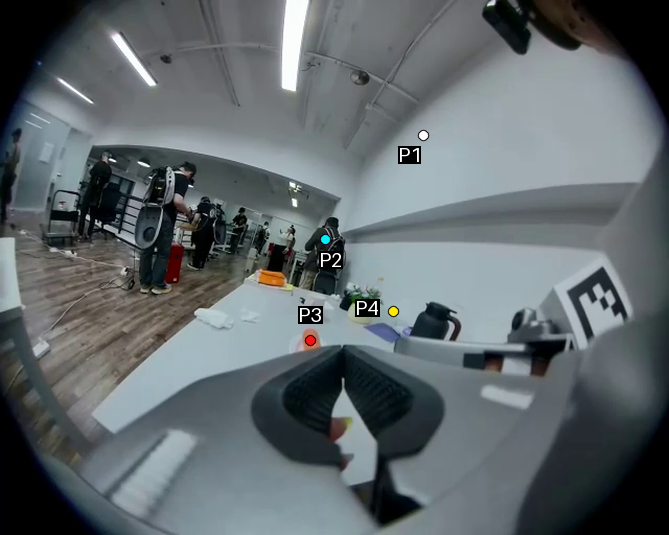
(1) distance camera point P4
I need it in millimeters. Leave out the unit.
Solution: 1145
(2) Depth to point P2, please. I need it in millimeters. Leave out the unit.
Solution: 1864
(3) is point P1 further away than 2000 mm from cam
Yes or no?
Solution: No.
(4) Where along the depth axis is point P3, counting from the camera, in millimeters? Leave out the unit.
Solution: 388
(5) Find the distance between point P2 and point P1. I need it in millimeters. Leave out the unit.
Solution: 1483
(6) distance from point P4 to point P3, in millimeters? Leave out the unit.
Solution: 920
